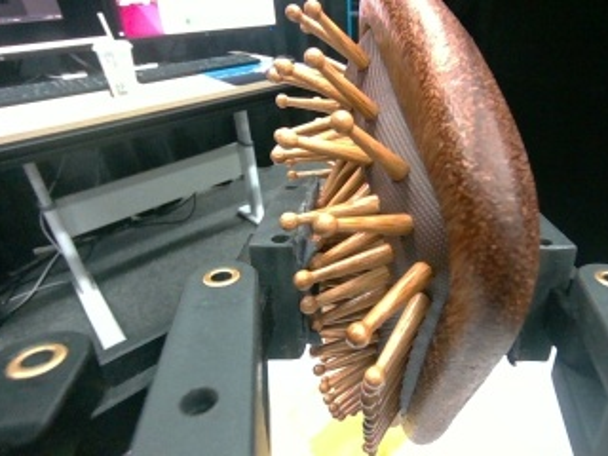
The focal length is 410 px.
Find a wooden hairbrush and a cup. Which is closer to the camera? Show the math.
Wooden hairbrush: at (417, 280), depth ≈ 7.6 cm
Cup: at (114, 50), depth ≈ 105.7 cm
Compare the depths: 7.6 < 105.7
Closer: wooden hairbrush
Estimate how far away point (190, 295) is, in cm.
7.1
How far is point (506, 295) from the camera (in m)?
0.07
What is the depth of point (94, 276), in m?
1.65
